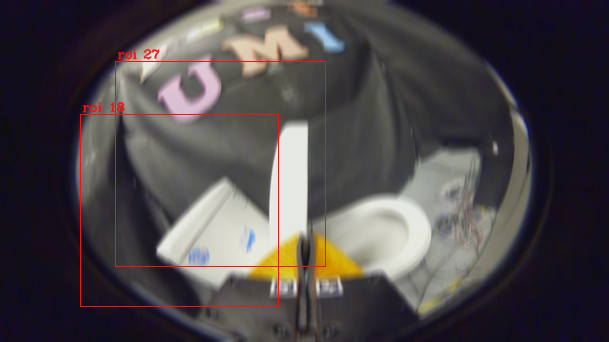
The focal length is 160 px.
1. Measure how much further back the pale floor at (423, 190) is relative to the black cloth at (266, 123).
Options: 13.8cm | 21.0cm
21.0cm
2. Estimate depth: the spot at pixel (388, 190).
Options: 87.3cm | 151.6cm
87.3cm
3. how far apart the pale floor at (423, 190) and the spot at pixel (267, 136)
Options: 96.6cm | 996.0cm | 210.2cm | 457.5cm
96.6cm
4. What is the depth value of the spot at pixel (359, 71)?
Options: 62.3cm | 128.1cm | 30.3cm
62.3cm
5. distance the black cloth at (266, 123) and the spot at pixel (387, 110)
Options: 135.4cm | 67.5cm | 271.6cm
67.5cm
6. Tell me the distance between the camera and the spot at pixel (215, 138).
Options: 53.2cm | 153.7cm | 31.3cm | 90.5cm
53.2cm
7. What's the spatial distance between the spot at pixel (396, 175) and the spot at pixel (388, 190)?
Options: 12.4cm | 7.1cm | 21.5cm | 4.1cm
12.4cm
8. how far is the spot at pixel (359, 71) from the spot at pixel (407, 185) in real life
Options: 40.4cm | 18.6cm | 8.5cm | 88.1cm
88.1cm
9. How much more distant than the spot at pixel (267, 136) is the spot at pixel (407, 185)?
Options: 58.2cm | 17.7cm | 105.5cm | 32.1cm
32.1cm
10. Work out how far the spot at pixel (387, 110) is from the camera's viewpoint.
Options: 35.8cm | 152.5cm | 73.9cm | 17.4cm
73.9cm
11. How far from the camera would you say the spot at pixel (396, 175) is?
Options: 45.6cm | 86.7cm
86.7cm
